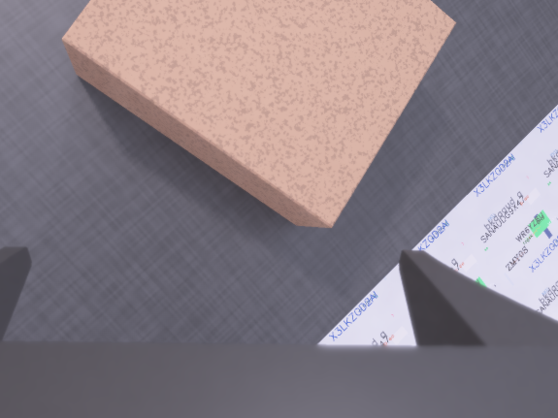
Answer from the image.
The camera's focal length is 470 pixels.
Relative to the camera, is pixel (102, 339) nearer than pixel (485, 3)? Reply YES or NO. YES.
Relative to the camera, is pixel (45, 101) nearer than pixel (533, 170)? Reply YES or NO. YES.
Relative to the camera, is pixel (373, 227) nearer than the box at (265, 76)? Reply YES or NO. NO.
Relative to the camera, is pixel (121, 284) nearer than pixel (243, 42)? Reply YES or NO. NO.
